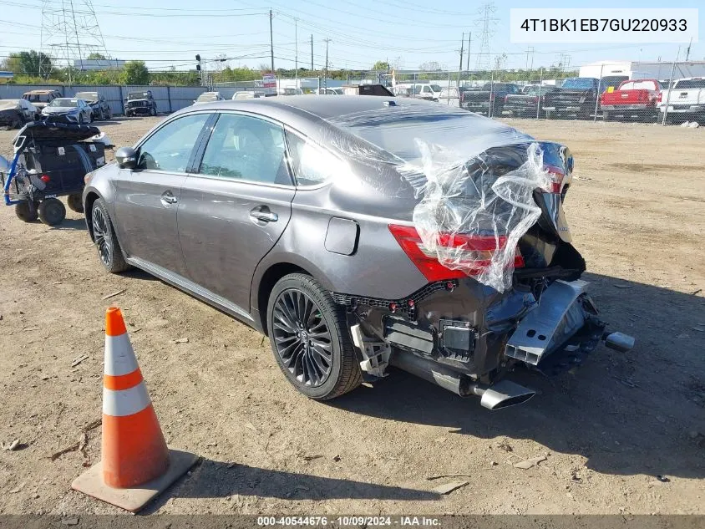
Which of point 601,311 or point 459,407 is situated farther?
point 601,311

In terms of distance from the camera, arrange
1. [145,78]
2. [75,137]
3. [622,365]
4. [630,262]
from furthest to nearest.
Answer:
[145,78]
[75,137]
[630,262]
[622,365]

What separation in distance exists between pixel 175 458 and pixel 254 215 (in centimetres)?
149

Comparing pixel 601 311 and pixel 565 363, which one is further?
pixel 601 311

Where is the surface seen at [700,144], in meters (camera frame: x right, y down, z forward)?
(10.21, -3.53, 16.52)

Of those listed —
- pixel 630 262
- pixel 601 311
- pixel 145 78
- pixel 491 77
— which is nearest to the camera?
pixel 601 311

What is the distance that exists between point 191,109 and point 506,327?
3.07 metres

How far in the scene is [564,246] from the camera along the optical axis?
337 centimetres

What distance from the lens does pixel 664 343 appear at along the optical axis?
4.17 m

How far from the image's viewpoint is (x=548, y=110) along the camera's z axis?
2723 centimetres

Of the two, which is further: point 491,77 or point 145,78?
point 145,78

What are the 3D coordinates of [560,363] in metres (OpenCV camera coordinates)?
(1.15, 0.55, 3.13)

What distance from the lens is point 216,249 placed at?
3.91 metres

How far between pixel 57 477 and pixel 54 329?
2.03m

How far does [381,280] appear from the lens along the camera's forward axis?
9.49ft

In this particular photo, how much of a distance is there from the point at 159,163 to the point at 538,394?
3426 millimetres

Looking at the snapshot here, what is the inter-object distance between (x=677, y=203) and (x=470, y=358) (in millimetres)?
7564

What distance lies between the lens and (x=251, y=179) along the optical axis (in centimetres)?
373

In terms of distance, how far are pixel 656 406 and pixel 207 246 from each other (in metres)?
3.10

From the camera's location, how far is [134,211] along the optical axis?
4.86m

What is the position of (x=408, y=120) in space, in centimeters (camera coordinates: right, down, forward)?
(38, -99, 387)

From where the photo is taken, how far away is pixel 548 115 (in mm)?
27493

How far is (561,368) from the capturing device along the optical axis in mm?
3093
